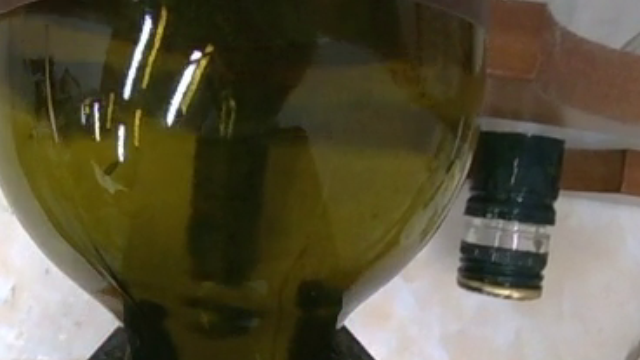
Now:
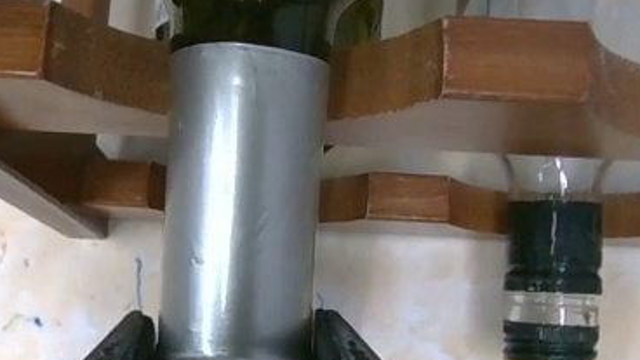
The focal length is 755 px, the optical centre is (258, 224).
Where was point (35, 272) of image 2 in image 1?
hidden
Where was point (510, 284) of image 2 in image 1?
[470, 209]
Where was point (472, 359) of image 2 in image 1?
[422, 280]
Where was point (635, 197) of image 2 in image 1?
[593, 153]
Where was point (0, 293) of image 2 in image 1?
out of view
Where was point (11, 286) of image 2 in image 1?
out of view
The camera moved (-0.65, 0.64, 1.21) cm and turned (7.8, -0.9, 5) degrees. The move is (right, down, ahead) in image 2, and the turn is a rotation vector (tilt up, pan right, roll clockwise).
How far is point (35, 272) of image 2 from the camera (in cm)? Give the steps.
Match in image 1: hidden, so can't triangulate
Depth ≈ 27.9 cm
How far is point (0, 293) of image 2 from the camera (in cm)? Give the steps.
Match in image 1: out of view, so can't triangulate
Depth ≈ 27.8 cm
